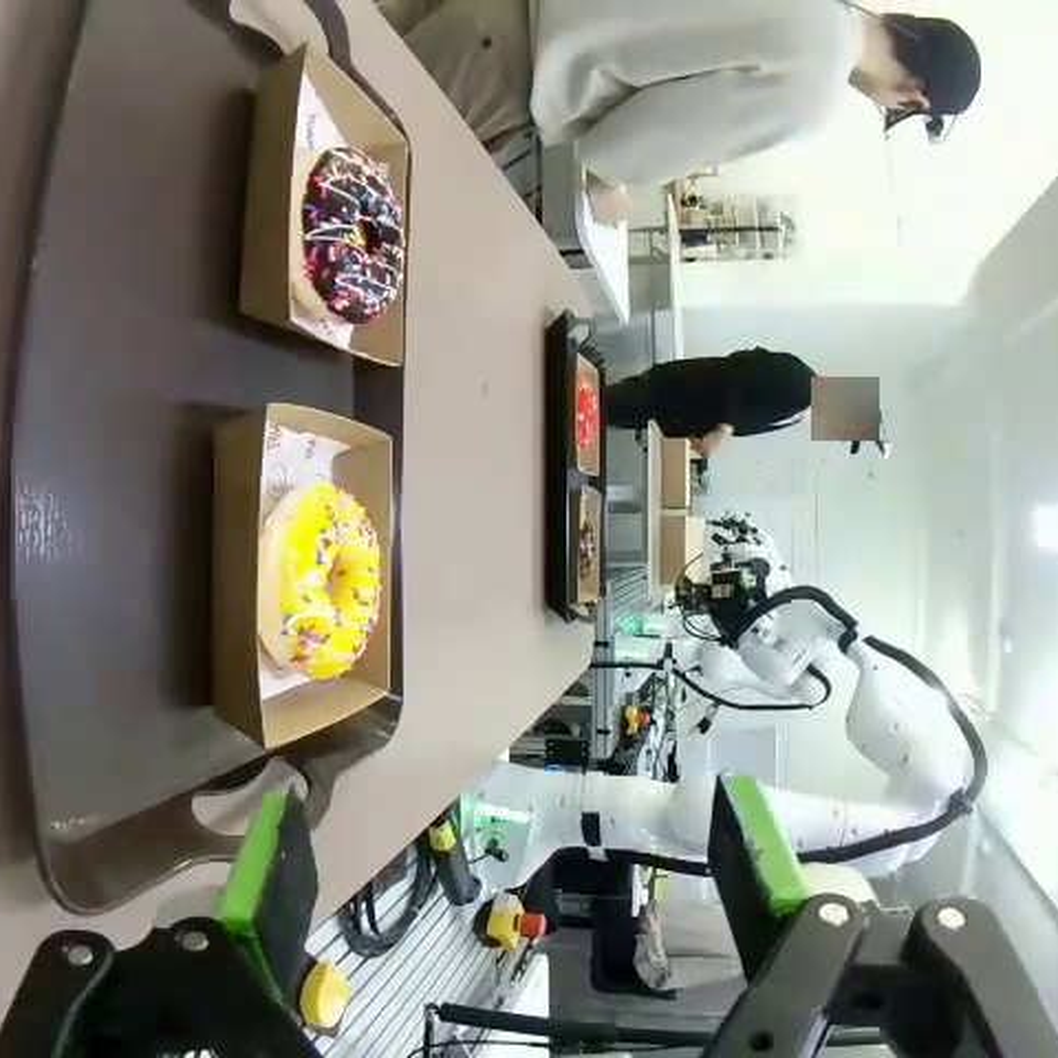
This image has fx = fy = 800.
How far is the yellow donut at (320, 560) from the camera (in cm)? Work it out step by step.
Physical size ≈ 9.3 cm
Edges: (319, 486), (319, 679)
Apparent size = 679 - 486 = 193 px
Distance = focal length * physical size / apparent size = 800 * 9.3 / 193 = 38.5 cm
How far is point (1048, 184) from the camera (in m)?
2.947
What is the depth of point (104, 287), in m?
0.261
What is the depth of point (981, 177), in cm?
342.7
